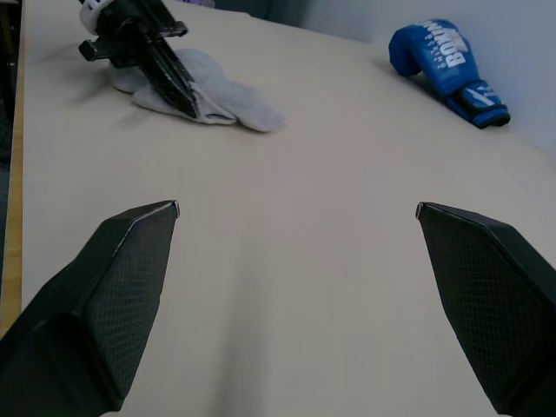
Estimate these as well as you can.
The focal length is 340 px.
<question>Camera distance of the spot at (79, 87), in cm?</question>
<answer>30.1 centimetres</answer>
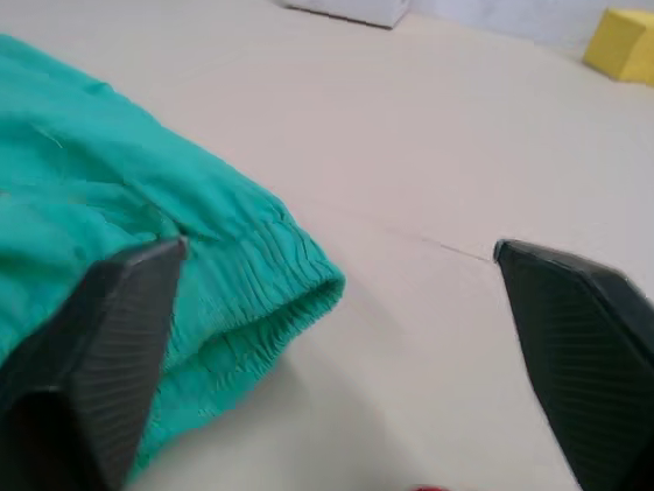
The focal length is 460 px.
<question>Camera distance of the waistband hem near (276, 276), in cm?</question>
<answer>13.2 centimetres</answer>
